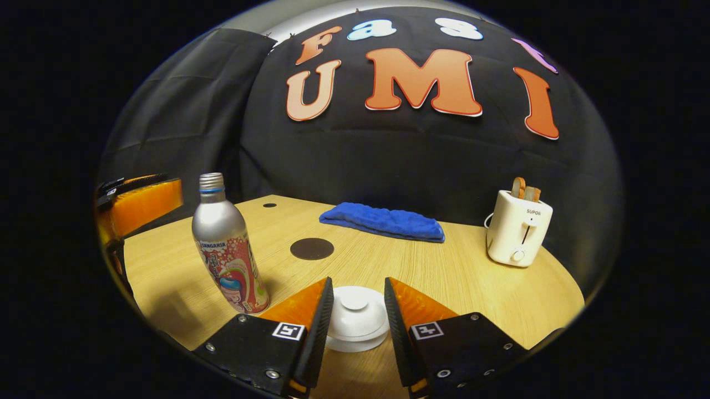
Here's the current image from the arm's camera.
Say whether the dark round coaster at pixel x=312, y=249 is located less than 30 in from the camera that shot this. yep
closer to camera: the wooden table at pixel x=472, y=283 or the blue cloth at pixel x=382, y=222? wooden table
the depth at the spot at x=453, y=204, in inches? 19.4
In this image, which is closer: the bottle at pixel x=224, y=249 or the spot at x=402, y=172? bottle at pixel x=224, y=249
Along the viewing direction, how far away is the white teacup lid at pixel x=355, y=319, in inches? 4.9
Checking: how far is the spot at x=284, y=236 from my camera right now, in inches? 15.8
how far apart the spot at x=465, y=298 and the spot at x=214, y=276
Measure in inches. 13.5
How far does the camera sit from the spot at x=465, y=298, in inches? 8.0
